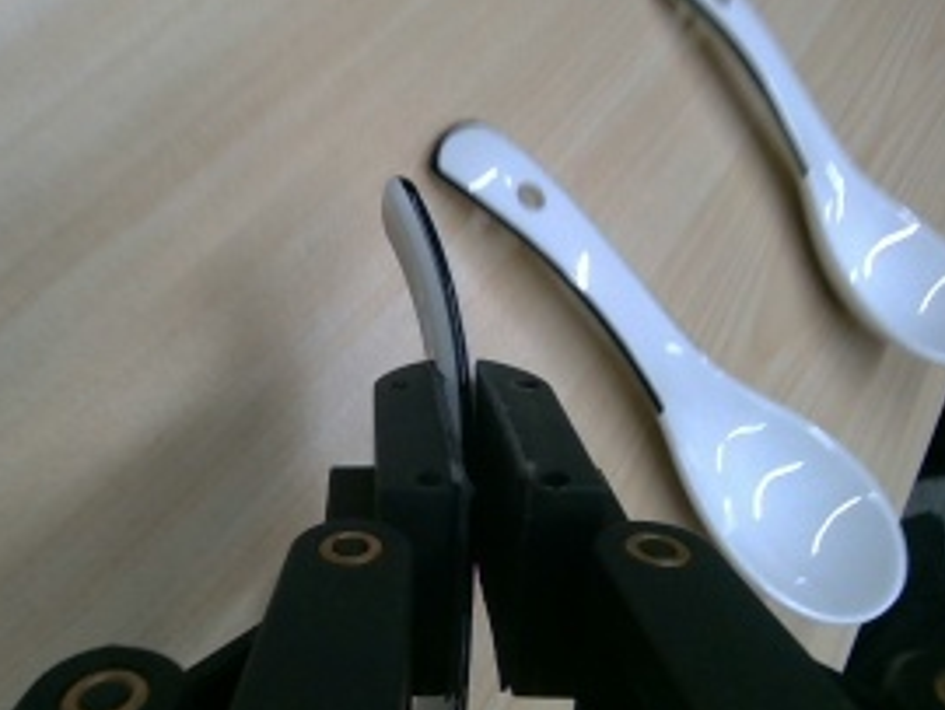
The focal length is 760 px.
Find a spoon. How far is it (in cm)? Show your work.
Location: (799, 515)
Edges: (438, 156), (886, 604)
Span in pixels = sqrt((886 - 438)^2 + (604 - 156)^2) = 634 px
Actual span ≈ 13.4 cm
Depth = focal length * actual span / span in pixels = 760 * 13.4 / 634 = 16.1 cm
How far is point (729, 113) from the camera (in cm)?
19.7
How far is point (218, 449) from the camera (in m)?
0.122
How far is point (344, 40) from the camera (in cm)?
14.5
